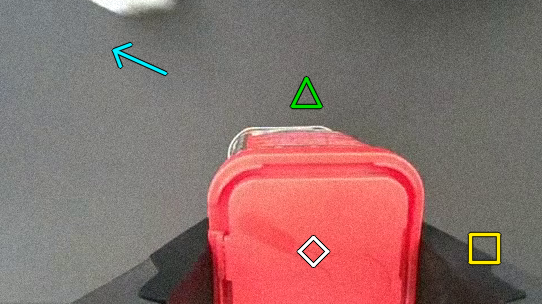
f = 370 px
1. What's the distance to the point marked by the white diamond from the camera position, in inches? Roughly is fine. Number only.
3
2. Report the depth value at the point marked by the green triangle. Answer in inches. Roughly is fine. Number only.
9
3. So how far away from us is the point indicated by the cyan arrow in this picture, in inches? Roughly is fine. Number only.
10
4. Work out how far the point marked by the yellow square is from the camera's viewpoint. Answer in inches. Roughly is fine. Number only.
9
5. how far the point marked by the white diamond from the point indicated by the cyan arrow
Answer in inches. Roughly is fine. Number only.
9
